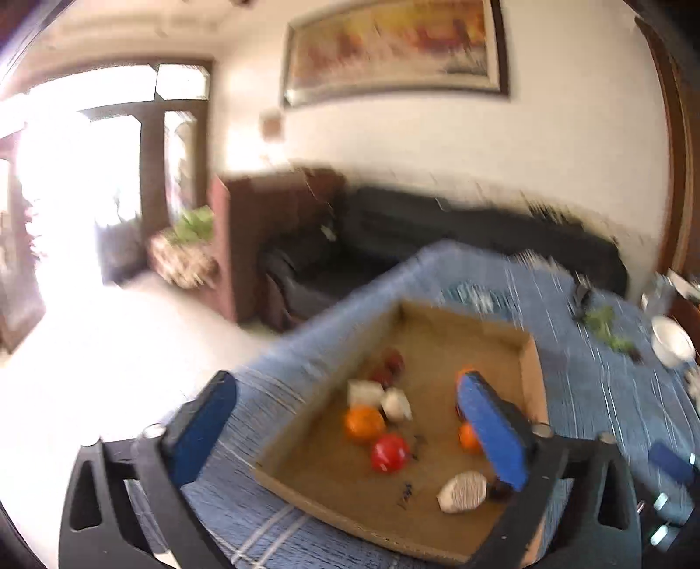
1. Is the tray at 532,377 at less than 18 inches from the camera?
yes
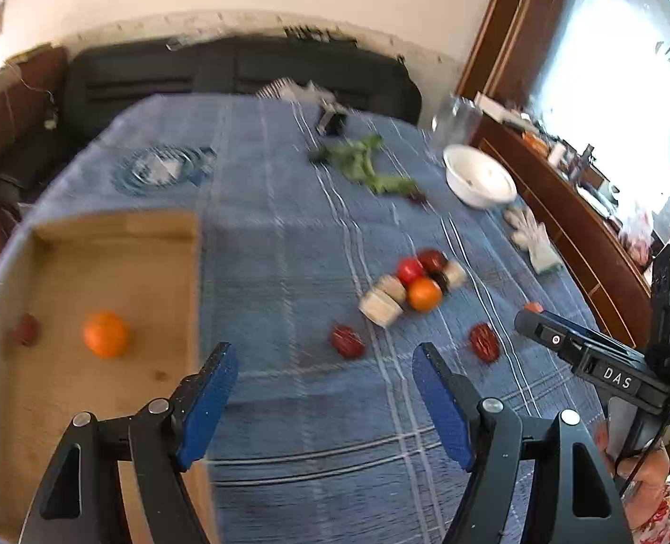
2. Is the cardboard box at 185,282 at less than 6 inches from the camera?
no
